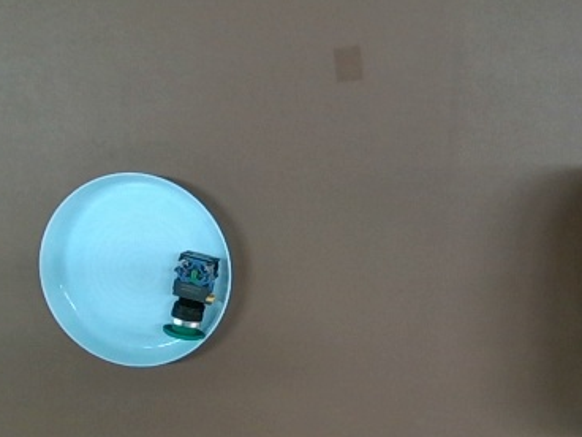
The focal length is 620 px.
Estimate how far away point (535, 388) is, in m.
0.577
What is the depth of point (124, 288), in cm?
58.9
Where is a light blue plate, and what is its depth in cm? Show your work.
Location: (114, 238)
Edge pixels: (135, 173), (135, 364)
Span in the image = 364 − 173 = 191 px
True span ≈ 18.3 cm
Distance = focal length × true span / span in the image = 620 × 18.3 / 191 = 59.4 cm
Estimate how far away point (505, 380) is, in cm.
57.8
